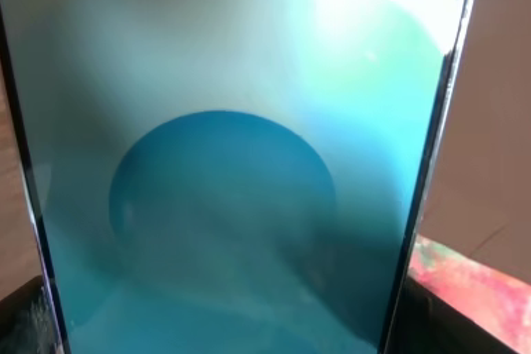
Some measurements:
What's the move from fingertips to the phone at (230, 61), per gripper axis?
2 mm to the right, 54 mm up, 8 mm back

